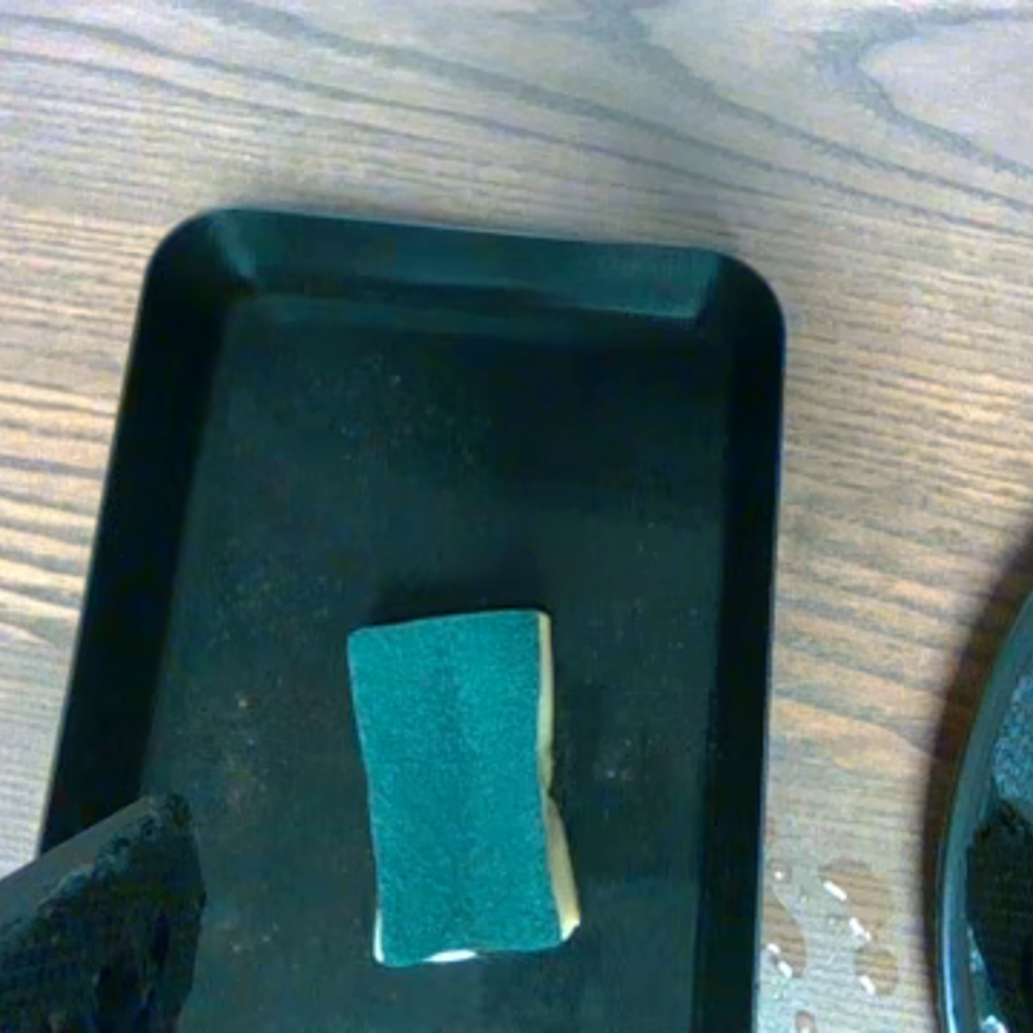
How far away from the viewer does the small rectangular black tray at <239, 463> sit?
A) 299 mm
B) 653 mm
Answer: A)
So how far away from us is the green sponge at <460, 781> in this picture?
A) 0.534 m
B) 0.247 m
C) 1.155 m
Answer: B)
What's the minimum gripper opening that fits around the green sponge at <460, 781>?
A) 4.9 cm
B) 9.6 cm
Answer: A)
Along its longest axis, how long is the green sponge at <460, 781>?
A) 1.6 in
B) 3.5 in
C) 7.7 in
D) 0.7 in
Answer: B)
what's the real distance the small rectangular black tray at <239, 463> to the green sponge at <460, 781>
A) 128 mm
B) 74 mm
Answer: A)
